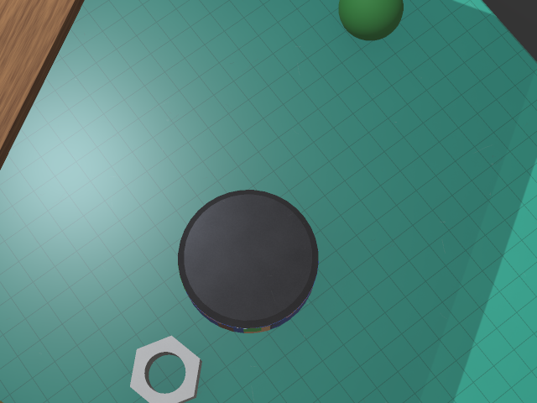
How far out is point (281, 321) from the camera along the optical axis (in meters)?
0.547

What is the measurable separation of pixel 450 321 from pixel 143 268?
0.647 feet

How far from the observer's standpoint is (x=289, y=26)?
61.8cm

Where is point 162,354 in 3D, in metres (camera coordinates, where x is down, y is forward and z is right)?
(0.094, 0.555, -0.065)

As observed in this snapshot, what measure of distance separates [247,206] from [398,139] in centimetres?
11.8

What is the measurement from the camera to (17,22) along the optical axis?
0.601 m

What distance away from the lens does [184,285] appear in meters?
0.541

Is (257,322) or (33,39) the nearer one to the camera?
(257,322)

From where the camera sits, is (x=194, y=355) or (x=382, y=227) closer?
(x=194, y=355)

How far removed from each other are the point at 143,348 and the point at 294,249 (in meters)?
0.108

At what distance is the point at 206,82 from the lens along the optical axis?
0.608 metres

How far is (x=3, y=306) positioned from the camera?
1.866 ft

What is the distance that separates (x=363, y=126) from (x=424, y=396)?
178mm

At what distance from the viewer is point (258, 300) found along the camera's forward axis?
1.757 ft

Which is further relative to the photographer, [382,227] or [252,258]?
[382,227]

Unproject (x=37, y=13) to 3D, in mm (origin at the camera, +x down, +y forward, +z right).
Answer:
(-125, 603, -154)

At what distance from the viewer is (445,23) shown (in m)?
0.619

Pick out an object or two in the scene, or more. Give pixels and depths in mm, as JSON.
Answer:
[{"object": "nut", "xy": [148, 359], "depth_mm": 541}]
